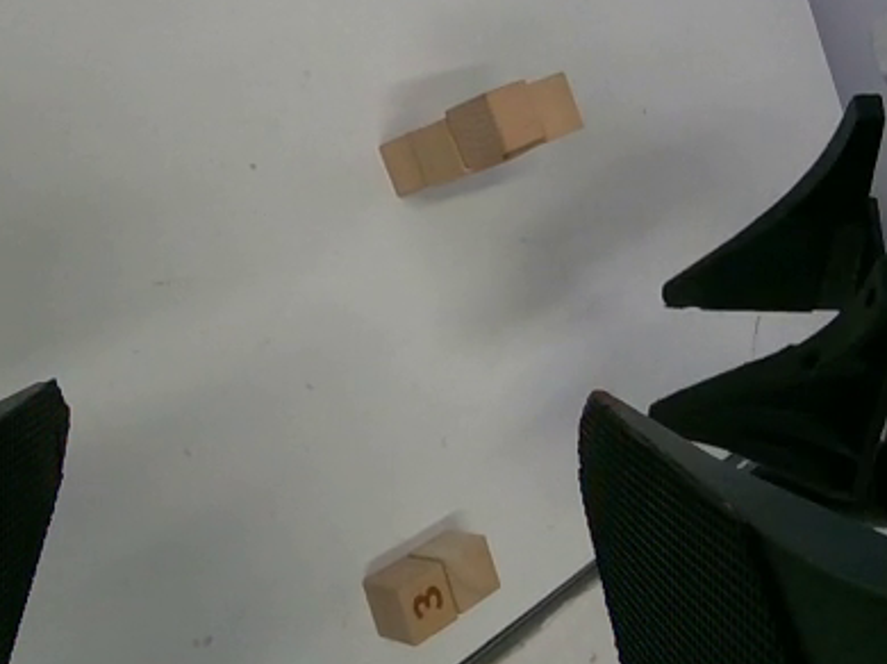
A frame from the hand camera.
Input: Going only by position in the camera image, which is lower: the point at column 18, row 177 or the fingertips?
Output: the fingertips
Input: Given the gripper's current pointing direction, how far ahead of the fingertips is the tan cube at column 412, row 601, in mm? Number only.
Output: 76
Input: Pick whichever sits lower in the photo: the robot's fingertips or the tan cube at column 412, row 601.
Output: the tan cube at column 412, row 601
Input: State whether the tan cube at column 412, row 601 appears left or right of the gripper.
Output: right
